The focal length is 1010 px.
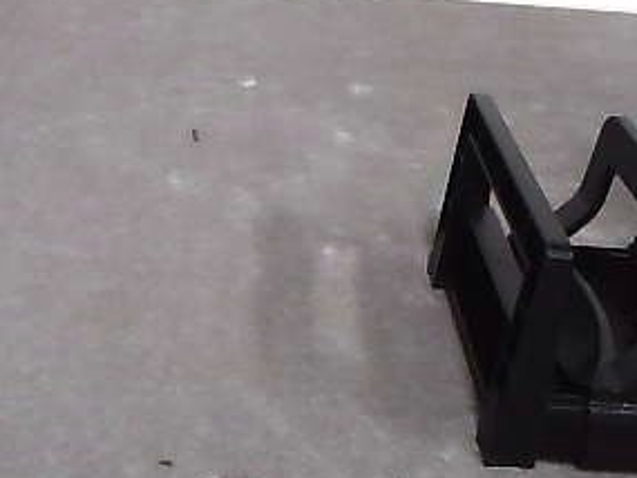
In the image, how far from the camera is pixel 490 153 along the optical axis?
0.36 meters

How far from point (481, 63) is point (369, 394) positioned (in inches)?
14.13

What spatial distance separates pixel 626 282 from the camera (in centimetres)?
40.3

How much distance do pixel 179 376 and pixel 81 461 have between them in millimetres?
54

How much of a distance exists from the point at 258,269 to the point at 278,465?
117mm

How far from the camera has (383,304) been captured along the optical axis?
401mm

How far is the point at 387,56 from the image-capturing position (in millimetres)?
655

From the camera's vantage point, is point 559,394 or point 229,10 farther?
point 229,10

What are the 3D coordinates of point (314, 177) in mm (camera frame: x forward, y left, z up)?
(493, 2, 29)

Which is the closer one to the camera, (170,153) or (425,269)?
(425,269)

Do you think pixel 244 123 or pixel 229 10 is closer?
pixel 244 123

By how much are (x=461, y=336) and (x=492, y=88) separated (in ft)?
0.91

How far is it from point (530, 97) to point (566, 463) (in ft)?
1.08

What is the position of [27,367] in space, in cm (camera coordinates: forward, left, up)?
(33.8, 9.9, -4.4)

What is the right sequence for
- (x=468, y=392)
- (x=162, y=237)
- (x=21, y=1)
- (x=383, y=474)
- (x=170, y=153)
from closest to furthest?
1. (x=383, y=474)
2. (x=468, y=392)
3. (x=162, y=237)
4. (x=170, y=153)
5. (x=21, y=1)

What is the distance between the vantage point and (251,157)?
0.51 metres

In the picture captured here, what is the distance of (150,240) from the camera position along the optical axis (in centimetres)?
42.3

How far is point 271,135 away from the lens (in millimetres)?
533

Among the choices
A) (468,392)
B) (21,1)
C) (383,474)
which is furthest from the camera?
(21,1)

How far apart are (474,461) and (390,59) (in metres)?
0.37

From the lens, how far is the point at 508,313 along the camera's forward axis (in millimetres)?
328

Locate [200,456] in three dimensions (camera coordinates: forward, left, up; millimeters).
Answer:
(312, 37, -68)

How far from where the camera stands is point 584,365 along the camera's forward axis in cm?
33.0
